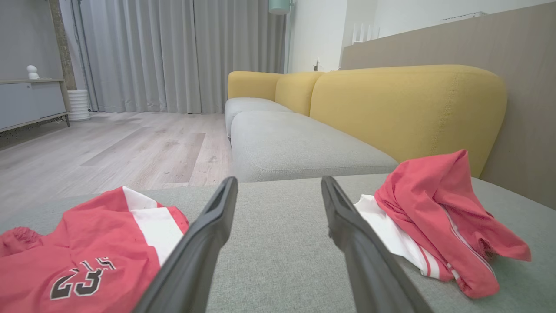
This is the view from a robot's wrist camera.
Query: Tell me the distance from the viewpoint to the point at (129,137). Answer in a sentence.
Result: By my estimate, the point at (129,137) is 6.4 ft from the camera.
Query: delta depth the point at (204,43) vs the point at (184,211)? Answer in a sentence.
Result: The depth of the point at (204,43) exceeds that of the point at (184,211) by 9.1 ft.
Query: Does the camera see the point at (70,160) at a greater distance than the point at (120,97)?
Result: Nope
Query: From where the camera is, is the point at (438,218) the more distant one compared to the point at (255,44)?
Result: Nope
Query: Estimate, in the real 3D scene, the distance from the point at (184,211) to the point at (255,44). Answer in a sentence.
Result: The point at (255,44) lies at a distance from the point at (184,211) of about 11.7 ft.
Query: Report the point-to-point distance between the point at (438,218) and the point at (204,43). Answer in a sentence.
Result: Taking depth into account, the point at (438,218) and the point at (204,43) are 12.0 ft apart.
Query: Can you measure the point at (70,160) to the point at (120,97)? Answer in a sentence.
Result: The distance from the point at (70,160) to the point at (120,97) is 7.1 ft.
